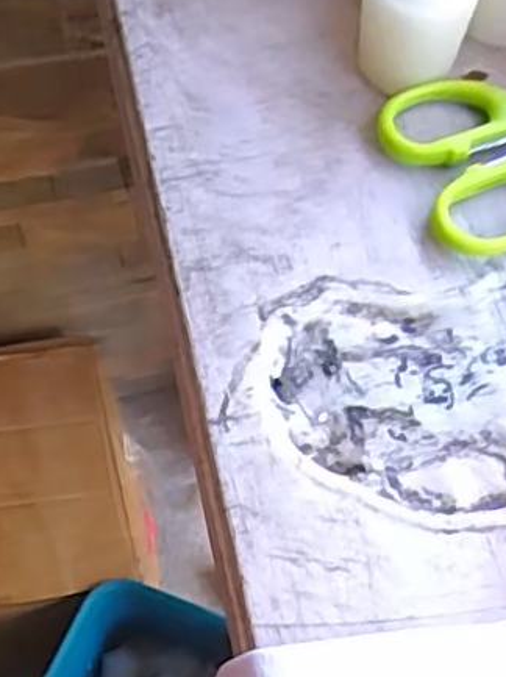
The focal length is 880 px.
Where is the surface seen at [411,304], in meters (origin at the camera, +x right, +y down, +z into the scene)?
(0.052, -0.010, 0.294)

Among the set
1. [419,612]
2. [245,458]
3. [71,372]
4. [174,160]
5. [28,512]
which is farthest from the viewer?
[71,372]

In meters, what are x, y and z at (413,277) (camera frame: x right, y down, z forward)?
(0.053, -0.019, 0.297)

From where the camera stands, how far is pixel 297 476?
263mm

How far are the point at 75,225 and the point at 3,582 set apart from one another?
32.0cm

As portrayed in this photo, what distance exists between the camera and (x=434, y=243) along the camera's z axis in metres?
0.301

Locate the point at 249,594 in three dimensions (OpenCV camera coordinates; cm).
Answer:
(-0.1, 7.5, 24.8)

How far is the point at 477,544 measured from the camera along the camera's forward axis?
0.823 feet

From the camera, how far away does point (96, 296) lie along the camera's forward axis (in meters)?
0.908

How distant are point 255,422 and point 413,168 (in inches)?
4.21

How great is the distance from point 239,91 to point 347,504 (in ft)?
0.510

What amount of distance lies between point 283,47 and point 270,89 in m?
0.019

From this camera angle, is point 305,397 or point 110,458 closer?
point 305,397

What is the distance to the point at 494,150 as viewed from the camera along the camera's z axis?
1.029 feet

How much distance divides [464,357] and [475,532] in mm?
61

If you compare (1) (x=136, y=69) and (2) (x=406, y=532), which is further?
(1) (x=136, y=69)

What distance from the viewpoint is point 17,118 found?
69.3 cm

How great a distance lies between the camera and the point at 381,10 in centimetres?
30.4

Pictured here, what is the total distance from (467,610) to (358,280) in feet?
0.372

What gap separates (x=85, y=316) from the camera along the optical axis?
3.057ft

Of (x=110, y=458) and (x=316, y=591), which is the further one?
(x=110, y=458)

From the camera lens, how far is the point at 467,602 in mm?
242

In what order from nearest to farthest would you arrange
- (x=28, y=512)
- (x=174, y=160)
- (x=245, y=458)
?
1. (x=245, y=458)
2. (x=174, y=160)
3. (x=28, y=512)
